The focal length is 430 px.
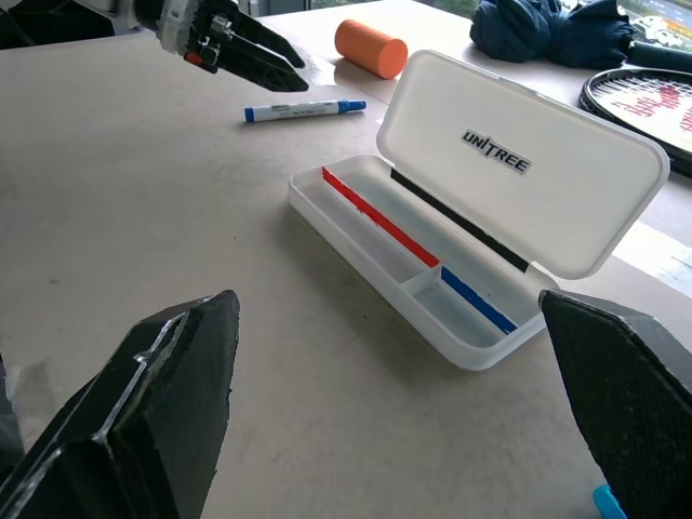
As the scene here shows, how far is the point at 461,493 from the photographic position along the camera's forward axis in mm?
180

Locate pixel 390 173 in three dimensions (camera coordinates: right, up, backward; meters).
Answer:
(0.040, 0.072, -0.348)

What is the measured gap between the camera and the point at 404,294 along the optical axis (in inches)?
9.77

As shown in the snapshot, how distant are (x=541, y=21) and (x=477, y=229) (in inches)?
17.08

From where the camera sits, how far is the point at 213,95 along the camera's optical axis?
45.4cm

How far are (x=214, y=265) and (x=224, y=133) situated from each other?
0.178 metres

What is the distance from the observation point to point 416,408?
0.208 metres

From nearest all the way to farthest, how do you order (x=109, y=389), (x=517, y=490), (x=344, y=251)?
(x=109, y=389) → (x=517, y=490) → (x=344, y=251)

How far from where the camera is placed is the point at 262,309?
250 millimetres

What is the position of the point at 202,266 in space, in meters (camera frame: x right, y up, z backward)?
(-0.090, -0.003, -0.274)

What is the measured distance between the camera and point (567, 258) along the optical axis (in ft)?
0.845

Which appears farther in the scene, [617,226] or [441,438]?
[617,226]

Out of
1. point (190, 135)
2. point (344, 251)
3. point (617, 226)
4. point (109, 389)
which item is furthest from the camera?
point (190, 135)

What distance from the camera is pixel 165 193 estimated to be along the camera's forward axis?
330 millimetres

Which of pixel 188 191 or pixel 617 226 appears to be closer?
pixel 617 226

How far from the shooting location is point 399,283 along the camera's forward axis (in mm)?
255

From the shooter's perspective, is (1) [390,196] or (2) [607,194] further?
(1) [390,196]

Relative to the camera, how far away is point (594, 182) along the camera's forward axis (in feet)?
0.792

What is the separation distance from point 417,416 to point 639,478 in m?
0.142

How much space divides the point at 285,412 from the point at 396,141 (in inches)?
8.94

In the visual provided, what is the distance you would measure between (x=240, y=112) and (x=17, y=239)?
230mm

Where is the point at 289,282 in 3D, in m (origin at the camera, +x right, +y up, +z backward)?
(-0.033, -0.013, -0.266)

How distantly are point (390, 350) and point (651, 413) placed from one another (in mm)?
170
